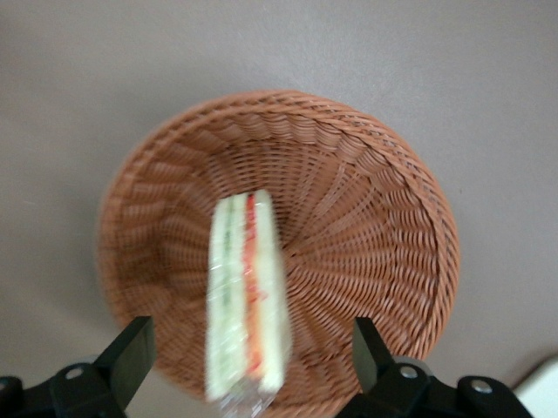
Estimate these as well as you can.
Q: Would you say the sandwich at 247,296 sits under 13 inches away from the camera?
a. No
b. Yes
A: b. Yes
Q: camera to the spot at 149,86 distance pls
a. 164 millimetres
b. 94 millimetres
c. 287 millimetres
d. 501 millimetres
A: c. 287 millimetres
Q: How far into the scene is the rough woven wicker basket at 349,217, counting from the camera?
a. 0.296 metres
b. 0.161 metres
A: a. 0.296 metres
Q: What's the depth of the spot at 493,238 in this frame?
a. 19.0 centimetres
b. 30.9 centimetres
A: b. 30.9 centimetres
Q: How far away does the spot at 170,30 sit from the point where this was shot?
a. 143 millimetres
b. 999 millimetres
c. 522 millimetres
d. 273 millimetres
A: d. 273 millimetres
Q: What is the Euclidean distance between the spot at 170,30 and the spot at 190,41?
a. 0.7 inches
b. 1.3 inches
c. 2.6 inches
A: a. 0.7 inches
